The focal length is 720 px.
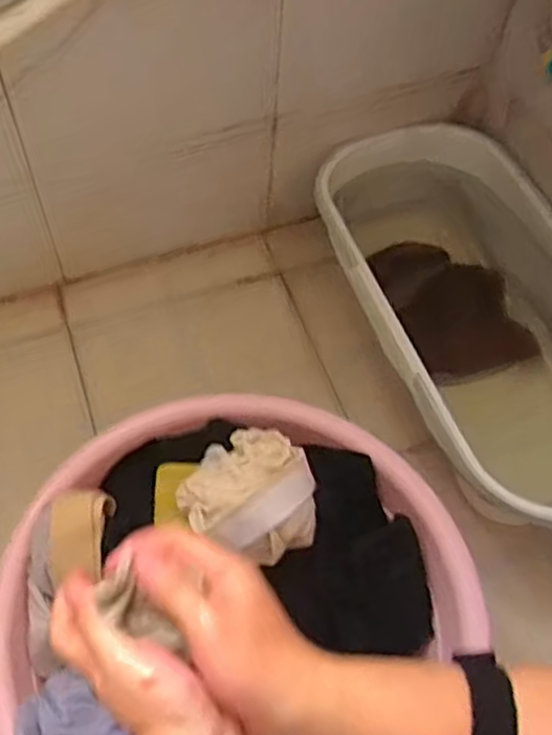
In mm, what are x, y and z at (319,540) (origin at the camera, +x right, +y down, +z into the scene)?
(34, 154, 635)

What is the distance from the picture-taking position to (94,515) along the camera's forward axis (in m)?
0.60

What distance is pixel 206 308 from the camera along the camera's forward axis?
0.97 meters

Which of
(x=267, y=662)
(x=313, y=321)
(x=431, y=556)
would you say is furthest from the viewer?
(x=313, y=321)

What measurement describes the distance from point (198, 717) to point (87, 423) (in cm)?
57.0

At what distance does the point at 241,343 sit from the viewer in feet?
3.07

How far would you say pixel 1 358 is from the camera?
2.985 ft

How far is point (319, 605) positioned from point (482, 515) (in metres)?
0.28

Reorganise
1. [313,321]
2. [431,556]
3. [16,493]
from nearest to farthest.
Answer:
[431,556]
[16,493]
[313,321]

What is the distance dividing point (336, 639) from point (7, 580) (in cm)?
28.8

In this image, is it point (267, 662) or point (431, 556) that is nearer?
point (267, 662)

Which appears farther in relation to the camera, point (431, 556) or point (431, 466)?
point (431, 466)

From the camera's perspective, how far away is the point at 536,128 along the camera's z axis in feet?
2.92

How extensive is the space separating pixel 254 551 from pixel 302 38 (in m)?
0.55

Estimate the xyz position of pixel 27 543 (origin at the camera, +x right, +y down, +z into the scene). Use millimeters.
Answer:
(-225, 160, 618)

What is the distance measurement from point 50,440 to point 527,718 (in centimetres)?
64.4

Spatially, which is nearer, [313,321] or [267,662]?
[267,662]

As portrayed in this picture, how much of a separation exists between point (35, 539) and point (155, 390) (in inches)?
12.47

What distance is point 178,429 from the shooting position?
2.302ft

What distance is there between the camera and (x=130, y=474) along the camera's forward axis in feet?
2.21

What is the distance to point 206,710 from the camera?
0.36 metres

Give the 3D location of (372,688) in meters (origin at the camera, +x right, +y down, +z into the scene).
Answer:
(0.046, 0.163, 0.364)

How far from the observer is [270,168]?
96.6cm
